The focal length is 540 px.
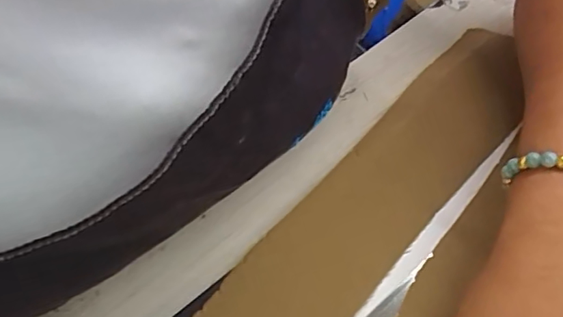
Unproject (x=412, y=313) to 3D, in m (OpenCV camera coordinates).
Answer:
(0.072, 0.085, 0.282)

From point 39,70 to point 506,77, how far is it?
0.899 ft

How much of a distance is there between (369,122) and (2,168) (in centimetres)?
21.6

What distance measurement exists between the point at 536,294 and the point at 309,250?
0.130m

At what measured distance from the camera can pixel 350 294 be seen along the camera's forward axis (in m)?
0.291

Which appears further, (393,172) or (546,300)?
(393,172)

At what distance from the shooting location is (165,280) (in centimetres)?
31.9

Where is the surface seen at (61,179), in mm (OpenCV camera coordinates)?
(-85, 9, 229)

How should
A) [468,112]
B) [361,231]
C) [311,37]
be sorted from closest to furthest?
1. [311,37]
2. [361,231]
3. [468,112]

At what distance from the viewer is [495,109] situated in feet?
1.125

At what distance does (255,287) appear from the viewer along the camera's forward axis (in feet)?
0.981

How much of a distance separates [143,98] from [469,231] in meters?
0.188

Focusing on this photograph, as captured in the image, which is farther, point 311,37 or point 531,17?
point 531,17

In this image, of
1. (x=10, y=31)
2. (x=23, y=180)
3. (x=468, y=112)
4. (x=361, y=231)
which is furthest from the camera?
(x=468, y=112)

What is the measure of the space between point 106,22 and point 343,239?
0.166 m

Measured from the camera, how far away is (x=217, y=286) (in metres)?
0.301

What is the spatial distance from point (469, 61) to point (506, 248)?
170 mm

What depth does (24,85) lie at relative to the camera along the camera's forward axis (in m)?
0.209

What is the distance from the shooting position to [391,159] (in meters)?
0.335

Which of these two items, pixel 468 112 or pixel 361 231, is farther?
pixel 468 112

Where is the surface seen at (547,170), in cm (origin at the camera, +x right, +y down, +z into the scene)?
(12.8, 0.5, 24.4)

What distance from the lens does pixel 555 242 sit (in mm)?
227

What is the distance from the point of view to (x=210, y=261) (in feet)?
1.060
